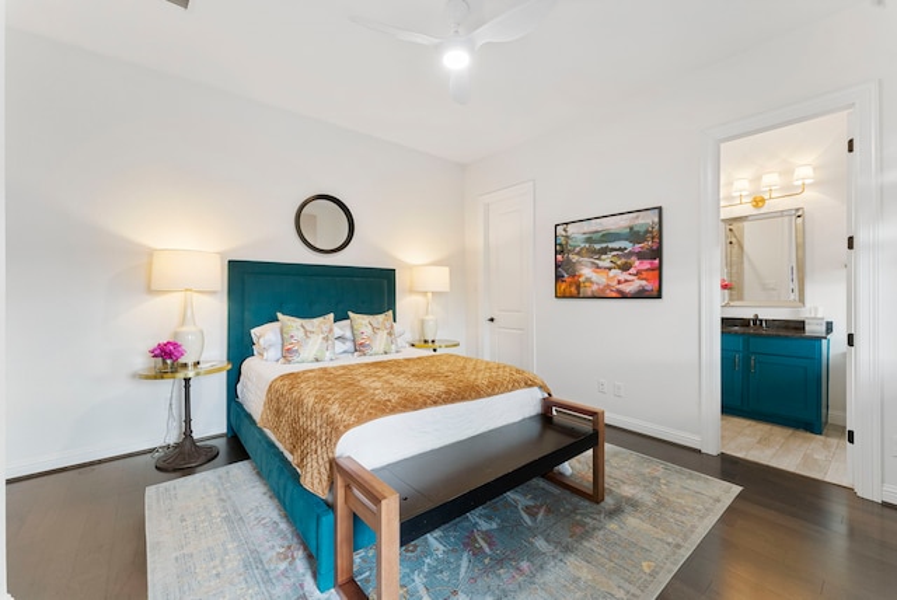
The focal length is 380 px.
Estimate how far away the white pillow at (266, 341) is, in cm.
308.2
